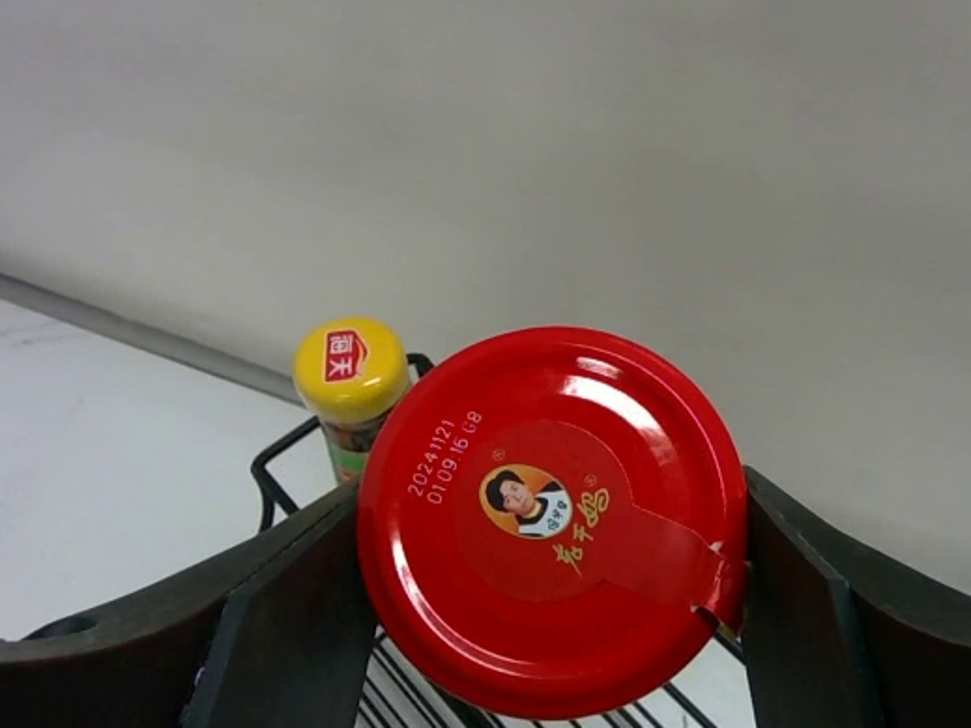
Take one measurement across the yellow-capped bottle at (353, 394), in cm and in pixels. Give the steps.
Actual size: about 3.0 cm
Endpoints: (313, 413), (407, 370)
Size in the image = sqrt((407 - 313)^2 + (413 - 370)^2) = 103 px
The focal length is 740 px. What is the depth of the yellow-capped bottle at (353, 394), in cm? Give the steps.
Distance = focal length * actual size / size in the image = 740 * 3.0 / 103 = 21.6 cm
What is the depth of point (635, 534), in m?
0.12
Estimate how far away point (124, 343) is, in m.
0.65
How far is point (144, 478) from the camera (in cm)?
56.6
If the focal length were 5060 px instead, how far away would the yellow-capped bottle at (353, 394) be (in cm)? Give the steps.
Distance = focal length * actual size / size in the image = 5060 * 3.0 / 103 = 147.4 cm
